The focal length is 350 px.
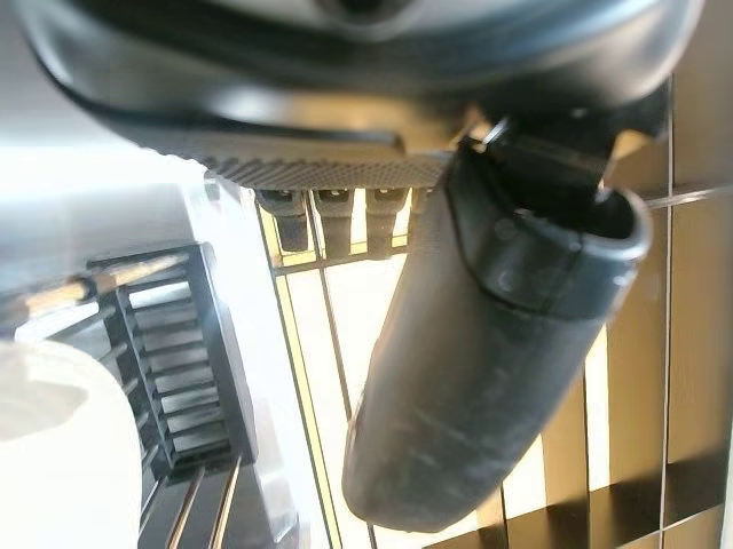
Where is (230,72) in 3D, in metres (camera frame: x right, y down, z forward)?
(-0.021, -0.030, 0.048)

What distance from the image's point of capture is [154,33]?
0.143 ft

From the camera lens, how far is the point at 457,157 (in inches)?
2.33

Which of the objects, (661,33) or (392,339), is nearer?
(661,33)

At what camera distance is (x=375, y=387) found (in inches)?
3.10

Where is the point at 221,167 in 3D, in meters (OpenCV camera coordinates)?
(-0.032, -0.024, 0.070)

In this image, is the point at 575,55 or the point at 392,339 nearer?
the point at 575,55

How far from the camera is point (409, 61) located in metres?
0.045

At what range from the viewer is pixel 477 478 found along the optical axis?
0.240ft

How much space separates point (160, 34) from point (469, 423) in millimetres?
78

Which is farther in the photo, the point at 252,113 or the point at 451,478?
the point at 451,478

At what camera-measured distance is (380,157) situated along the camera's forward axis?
0.066 metres

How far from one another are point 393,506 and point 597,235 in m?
0.072

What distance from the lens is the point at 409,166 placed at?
0.070 m

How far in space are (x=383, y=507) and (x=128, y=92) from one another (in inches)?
3.72

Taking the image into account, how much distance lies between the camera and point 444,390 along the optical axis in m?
0.067

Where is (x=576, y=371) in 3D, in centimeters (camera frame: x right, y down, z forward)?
(3.8, 1.6, 6.7)

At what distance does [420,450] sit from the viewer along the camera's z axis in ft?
0.240

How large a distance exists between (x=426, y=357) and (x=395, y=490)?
3.5 cm
